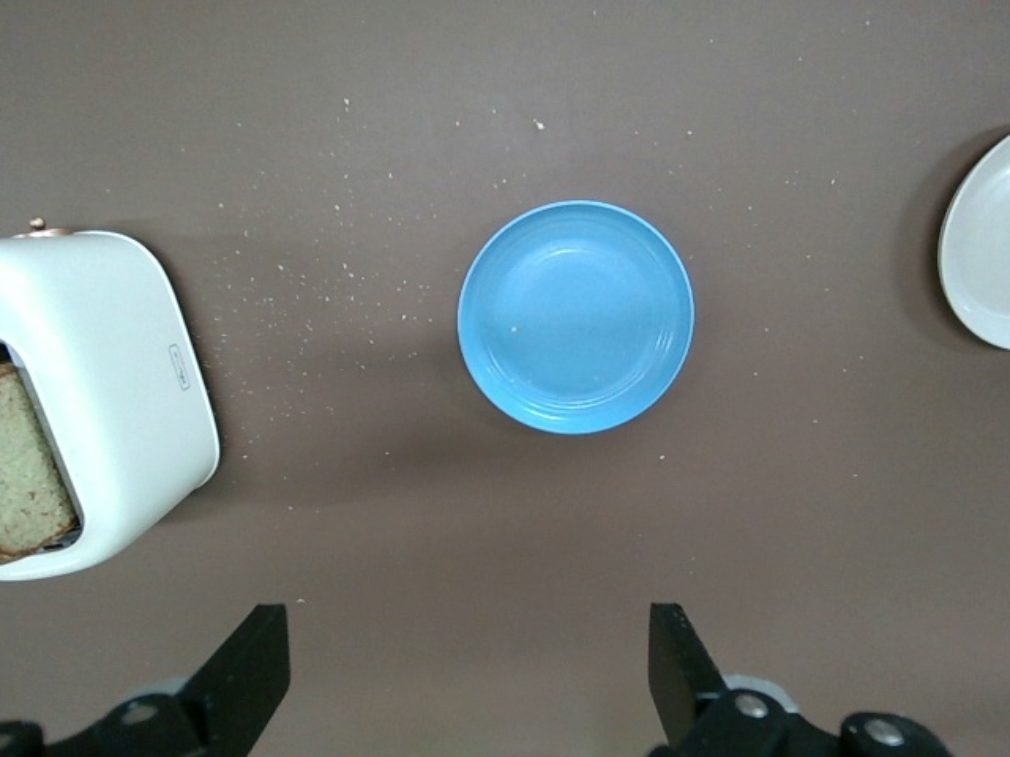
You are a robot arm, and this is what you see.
Question: To pick up the blue plate near 576,316, how wide is it across in centimeters?
Answer: My estimate is 19.7 cm.

Question: From where this photo was taken, how far away is the blue plate near 576,316 in centimeters?
Answer: Approximately 52.8 cm.

